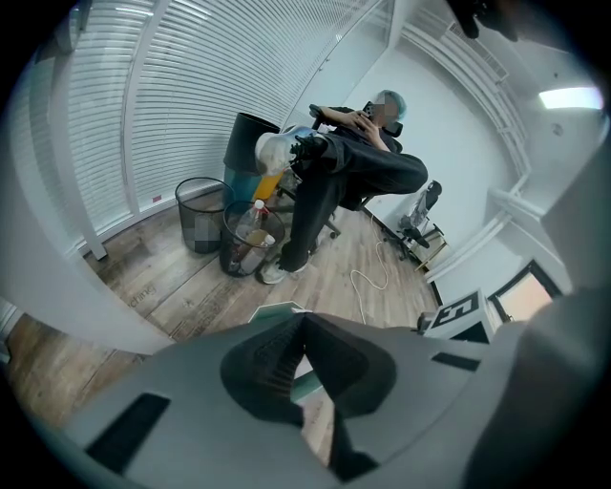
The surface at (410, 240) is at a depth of 203 cm.
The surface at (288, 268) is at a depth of 68 cm.
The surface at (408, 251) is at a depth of 229 cm.
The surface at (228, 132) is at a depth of 63 cm.
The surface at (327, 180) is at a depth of 40 cm.
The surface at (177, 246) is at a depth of 51 cm.
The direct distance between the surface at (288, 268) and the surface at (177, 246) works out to 52 cm.
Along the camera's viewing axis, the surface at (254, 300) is 57 cm out.
